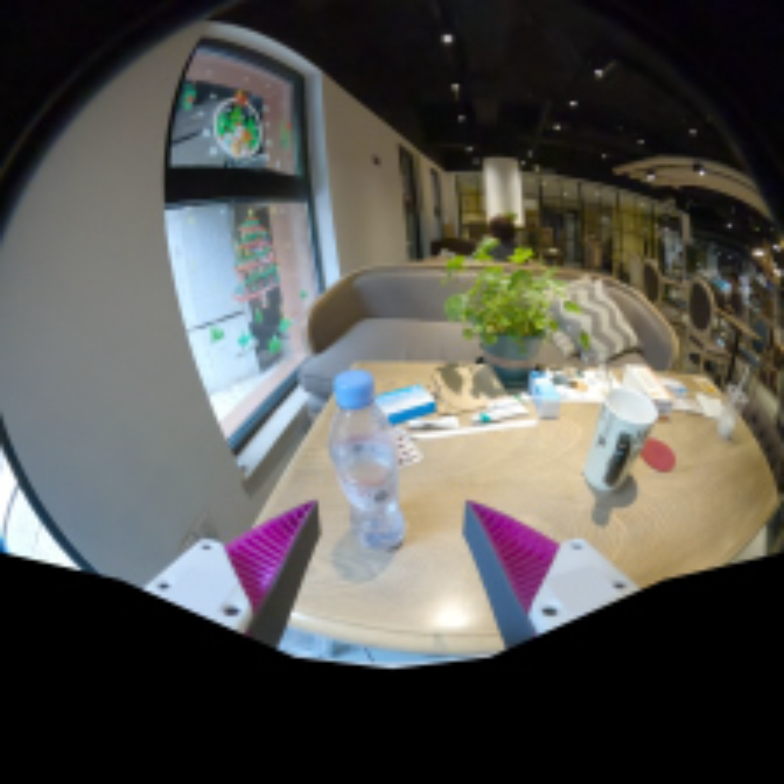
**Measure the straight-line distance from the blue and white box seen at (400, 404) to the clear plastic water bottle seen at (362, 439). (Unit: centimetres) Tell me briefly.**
31.5 cm

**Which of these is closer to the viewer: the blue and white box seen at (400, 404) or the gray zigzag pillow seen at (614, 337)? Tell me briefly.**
Should be the blue and white box.

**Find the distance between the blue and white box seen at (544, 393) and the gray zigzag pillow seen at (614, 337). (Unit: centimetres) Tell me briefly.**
roughly 102.2 cm

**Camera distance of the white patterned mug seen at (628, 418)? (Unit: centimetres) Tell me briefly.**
Somewhere near 34.3 cm.

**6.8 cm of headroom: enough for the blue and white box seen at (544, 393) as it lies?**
Yes.

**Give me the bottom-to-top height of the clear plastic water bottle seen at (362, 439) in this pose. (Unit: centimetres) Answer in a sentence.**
I'd say 21.8 cm.

